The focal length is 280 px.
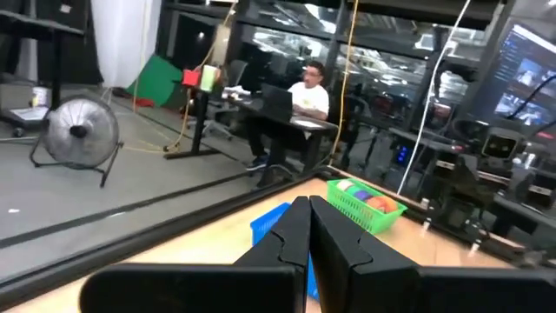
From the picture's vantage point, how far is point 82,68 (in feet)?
13.293

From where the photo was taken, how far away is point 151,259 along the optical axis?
1.130 ft

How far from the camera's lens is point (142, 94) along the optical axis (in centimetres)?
445.2

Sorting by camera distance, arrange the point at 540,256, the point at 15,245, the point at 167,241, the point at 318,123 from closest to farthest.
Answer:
the point at 167,241, the point at 540,256, the point at 15,245, the point at 318,123

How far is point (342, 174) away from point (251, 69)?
11.815ft

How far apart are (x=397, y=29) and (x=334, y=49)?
0.779m

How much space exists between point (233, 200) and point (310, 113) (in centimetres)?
221.5

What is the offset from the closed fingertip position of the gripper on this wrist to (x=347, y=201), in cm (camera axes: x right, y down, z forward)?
(13.2, 7.0, 49.0)

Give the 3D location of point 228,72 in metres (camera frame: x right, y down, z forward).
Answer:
(-0.719, -1.211, 3.912)

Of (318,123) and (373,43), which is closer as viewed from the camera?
(318,123)

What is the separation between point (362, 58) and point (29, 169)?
11.416ft

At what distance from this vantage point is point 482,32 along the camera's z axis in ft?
9.666

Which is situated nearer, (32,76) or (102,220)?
(102,220)

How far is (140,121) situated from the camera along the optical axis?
3.617 m

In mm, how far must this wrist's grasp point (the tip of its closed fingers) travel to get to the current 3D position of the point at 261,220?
299

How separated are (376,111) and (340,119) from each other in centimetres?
91.5

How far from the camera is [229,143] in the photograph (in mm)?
3798

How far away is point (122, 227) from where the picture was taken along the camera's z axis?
161.5 centimetres

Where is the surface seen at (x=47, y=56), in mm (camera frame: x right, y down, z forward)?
(-2740, -1215, 3267)

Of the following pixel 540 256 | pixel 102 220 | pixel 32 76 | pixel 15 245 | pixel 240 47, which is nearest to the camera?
pixel 540 256

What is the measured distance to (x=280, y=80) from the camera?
13.356 feet

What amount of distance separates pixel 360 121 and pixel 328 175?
9.761ft

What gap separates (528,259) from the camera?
1.988 ft

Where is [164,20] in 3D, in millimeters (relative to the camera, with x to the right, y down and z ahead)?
(-1814, -2176, 4365)

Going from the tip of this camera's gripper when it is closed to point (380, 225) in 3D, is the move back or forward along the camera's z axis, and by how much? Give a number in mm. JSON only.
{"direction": "forward", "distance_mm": 448}

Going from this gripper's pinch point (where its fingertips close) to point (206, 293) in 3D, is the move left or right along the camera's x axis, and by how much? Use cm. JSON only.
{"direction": "left", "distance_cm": 2.0}

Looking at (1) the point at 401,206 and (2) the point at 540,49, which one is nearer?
(1) the point at 401,206
